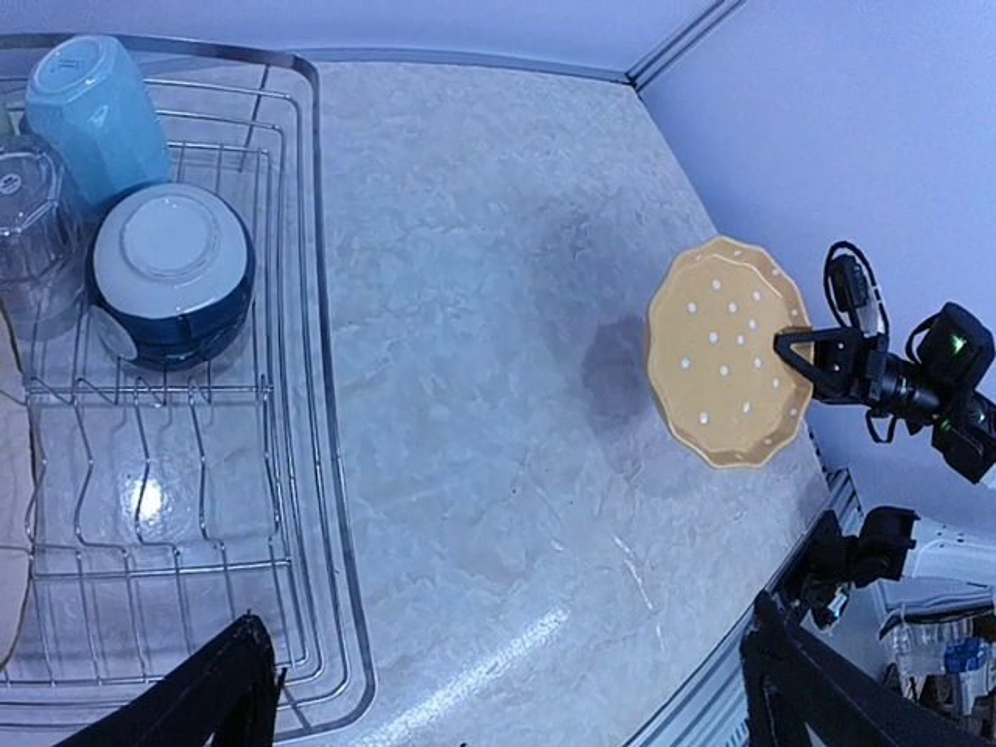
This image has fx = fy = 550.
If the gripper closed right now aiming at the light blue mug @ (87, 101), on which side of the gripper, from the camera's view, would the light blue mug @ (87, 101) be left behind, right or left?
Left.

Is it false that the dish rack @ (189, 505) sits right of the photo's centre?
Yes.

